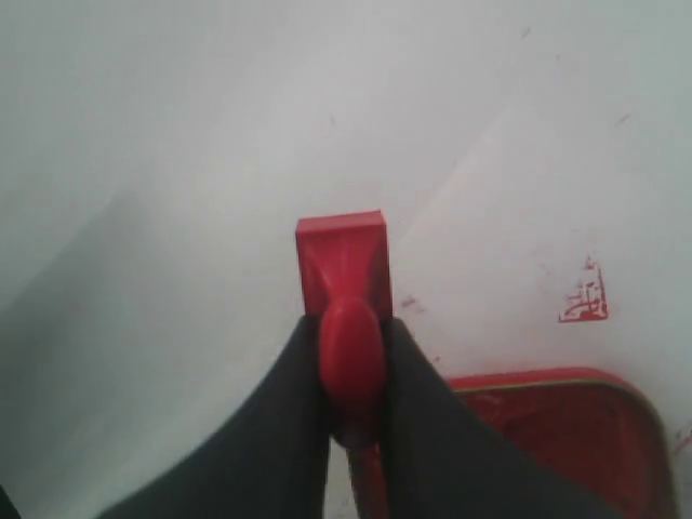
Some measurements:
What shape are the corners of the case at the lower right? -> The corner that can be seen clearly is rounded.
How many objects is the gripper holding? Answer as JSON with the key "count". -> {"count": 1}
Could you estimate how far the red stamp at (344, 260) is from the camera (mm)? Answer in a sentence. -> The camera depth at the red stamp at (344, 260) is 110 mm.
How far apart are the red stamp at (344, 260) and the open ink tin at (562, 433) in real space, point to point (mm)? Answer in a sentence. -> The red stamp at (344, 260) and the open ink tin at (562, 433) sit about 163 mm from each other.
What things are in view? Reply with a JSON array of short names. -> ["red object held in the gripper", "dark gripper fingers", "red tray-like case", "pale surface", "red marks"]
